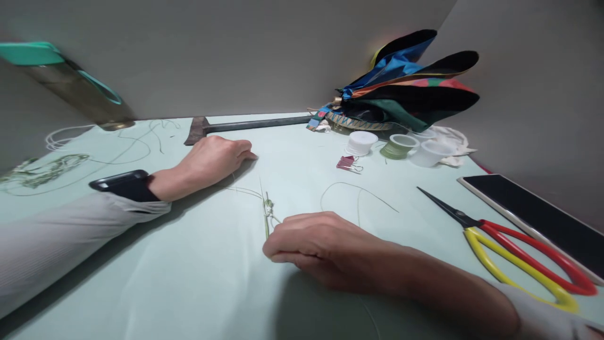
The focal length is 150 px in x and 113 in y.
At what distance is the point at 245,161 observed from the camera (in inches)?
10.49

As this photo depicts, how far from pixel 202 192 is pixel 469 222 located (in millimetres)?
366

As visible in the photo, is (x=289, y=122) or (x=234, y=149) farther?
(x=289, y=122)

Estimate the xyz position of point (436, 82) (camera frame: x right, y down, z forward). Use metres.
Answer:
(0.215, -0.176, 0.227)

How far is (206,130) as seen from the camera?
33.1cm

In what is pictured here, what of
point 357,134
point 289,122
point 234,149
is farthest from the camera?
point 289,122

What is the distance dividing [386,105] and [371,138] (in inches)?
3.10

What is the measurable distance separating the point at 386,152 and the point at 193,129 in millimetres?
400

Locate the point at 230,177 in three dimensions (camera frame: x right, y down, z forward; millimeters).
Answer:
(-103, 16, 238)

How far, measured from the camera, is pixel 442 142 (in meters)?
0.318

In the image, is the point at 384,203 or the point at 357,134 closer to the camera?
the point at 384,203

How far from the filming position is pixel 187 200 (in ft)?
0.685

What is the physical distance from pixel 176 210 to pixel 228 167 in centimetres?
10.0

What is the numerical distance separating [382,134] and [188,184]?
0.377 meters

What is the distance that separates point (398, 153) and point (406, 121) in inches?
3.05

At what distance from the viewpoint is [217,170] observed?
0.635 ft

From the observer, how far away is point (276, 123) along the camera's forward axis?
35.8 cm

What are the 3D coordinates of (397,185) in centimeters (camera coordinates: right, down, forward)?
(16.1, 3.2, 23.3)

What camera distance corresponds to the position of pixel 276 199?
0.685ft

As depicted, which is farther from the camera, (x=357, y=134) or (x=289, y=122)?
(x=289, y=122)

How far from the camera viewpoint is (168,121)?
14.95 inches

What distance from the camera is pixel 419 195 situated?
0.719ft

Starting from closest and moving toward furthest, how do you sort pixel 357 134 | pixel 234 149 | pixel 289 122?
pixel 234 149 → pixel 357 134 → pixel 289 122
